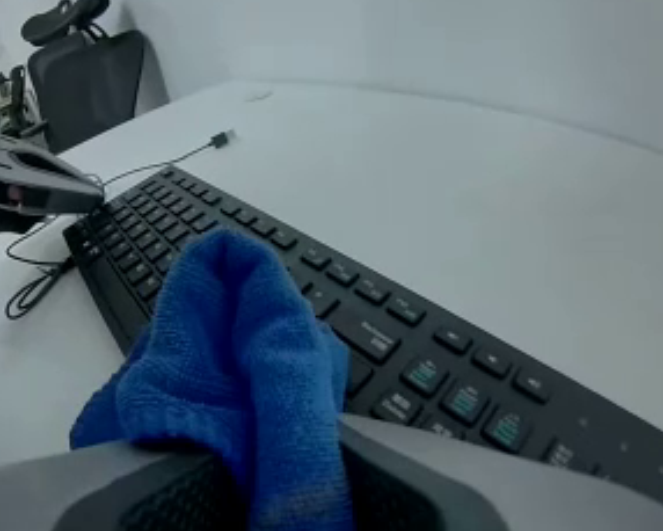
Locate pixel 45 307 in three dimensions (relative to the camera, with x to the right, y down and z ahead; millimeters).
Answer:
(-221, 38, 222)

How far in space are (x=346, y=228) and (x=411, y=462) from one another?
0.199 metres

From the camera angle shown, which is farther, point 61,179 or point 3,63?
point 3,63

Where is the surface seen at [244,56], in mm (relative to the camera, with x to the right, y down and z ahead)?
(-172, -425, 622)

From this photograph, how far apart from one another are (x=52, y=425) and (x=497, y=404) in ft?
0.737

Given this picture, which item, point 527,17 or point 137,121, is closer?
point 527,17

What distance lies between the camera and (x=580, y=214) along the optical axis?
0.240 meters

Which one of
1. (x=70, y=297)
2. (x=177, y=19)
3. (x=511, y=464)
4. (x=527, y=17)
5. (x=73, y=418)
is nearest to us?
(x=511, y=464)

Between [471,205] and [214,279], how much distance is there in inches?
8.79

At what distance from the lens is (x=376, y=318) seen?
0.172m

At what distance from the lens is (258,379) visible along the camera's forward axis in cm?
8.9

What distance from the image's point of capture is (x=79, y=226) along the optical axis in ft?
0.890

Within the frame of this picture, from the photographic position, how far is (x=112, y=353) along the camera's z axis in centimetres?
19.0

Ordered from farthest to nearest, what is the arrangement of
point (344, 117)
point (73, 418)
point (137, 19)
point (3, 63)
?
point (3, 63)
point (137, 19)
point (344, 117)
point (73, 418)

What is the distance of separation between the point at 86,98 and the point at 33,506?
1289 mm

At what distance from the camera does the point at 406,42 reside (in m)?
0.413

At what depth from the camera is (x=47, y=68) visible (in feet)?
2.875

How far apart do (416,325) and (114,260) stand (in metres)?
0.211

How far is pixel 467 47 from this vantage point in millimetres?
367

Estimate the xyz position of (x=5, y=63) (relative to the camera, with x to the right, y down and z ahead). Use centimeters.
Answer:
(-351.5, -214.6, 246.8)

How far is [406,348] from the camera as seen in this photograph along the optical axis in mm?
159

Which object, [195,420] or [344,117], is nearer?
[195,420]

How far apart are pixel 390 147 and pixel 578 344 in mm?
252
